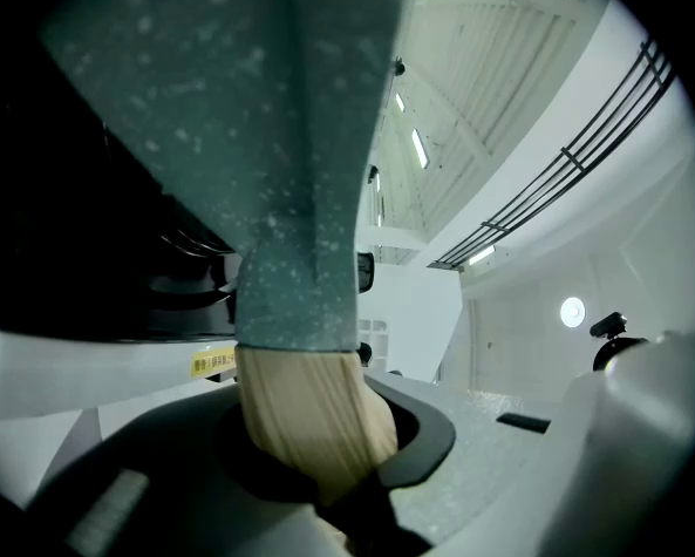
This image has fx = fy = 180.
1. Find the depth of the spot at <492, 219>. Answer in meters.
2.187
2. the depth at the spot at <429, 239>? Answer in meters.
2.676
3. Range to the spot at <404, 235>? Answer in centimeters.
277.1
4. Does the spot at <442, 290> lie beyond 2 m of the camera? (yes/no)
Yes
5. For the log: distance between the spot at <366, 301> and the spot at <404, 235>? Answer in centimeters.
135.8
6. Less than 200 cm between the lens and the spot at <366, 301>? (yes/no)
No
